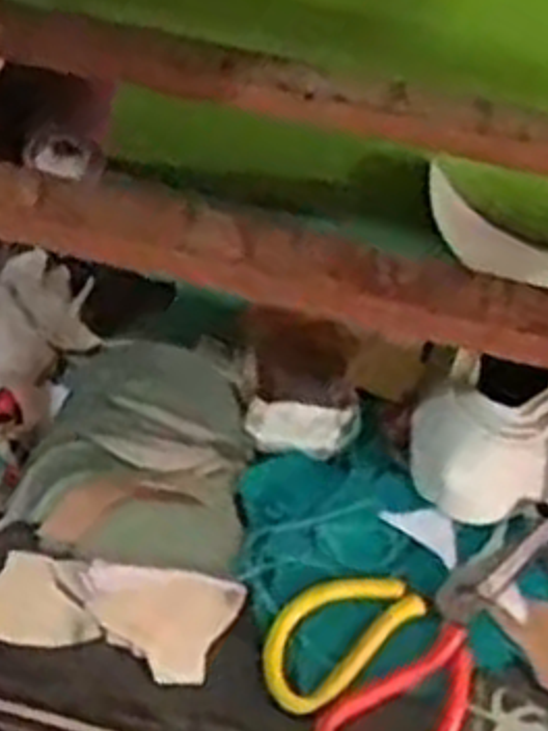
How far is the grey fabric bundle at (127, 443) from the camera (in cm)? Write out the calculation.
Opposite edges: (29, 456), (251, 454)
Real span ≈ 13.5 cm
Apparent span = sqrt((251 - 29)^2 + (456 - 454)^2) = 222 px
Focal length ≈ 1410 px
Depth = focal length * real span / apparent span = 1410 * 13.5 / 222 = 85.7 cm
